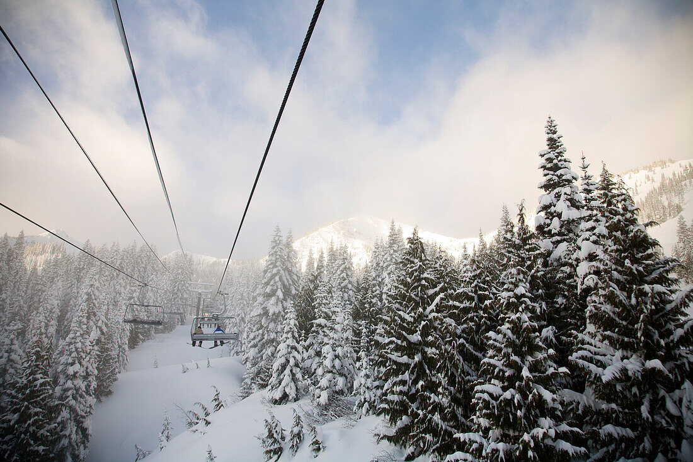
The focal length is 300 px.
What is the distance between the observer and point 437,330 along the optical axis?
1567cm

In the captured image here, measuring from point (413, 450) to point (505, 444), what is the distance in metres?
6.27

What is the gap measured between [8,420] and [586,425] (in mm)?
41083

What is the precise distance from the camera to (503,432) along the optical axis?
421 inches

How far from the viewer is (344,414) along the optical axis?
79.6 feet

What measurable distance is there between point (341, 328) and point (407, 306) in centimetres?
1081

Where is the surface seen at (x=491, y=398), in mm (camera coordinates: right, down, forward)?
(5439, 6281, 11195)

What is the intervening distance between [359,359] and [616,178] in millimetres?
23644

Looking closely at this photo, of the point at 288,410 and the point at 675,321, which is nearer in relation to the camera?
the point at 675,321

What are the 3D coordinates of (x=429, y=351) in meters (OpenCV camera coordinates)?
(4.29, 6.18, 15.29)

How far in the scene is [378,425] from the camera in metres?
19.6

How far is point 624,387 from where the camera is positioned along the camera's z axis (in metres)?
9.81

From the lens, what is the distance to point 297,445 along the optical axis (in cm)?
1938

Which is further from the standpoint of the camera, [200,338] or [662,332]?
[200,338]

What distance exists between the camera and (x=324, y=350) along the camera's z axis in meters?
25.2

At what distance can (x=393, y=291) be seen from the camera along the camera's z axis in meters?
18.7

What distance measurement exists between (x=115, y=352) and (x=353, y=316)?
39.1 metres

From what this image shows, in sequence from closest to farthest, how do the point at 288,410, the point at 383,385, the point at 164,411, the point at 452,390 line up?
the point at 452,390 < the point at 383,385 < the point at 288,410 < the point at 164,411

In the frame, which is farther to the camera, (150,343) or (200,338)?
(150,343)

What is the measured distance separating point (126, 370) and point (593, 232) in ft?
216

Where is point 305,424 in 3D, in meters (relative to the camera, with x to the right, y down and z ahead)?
(-3.10, 14.77, 22.72)

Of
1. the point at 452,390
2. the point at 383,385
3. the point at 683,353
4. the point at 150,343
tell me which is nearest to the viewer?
the point at 683,353

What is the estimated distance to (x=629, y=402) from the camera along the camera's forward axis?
985cm
